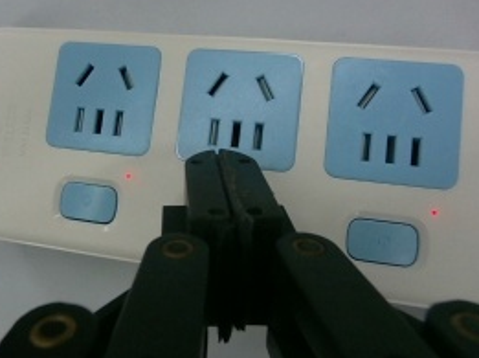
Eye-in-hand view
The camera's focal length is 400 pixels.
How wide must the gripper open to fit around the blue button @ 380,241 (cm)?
1.1 cm
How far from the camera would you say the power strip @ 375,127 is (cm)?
10.8 cm
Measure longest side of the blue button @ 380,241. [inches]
0.7 in
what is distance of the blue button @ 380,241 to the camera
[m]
0.105 m
